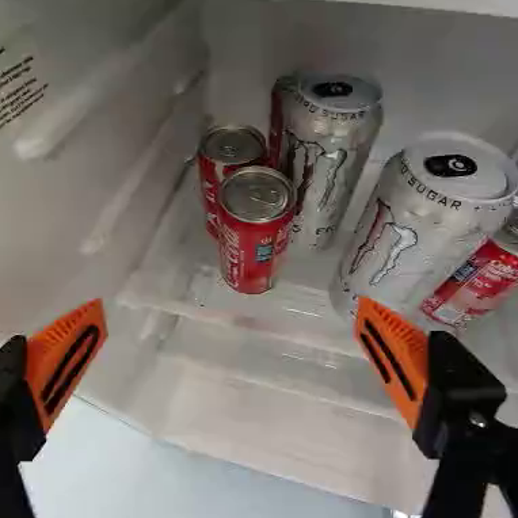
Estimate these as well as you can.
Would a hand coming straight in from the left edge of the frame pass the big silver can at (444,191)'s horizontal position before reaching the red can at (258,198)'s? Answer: No.
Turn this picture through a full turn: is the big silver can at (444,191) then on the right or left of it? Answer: Right.
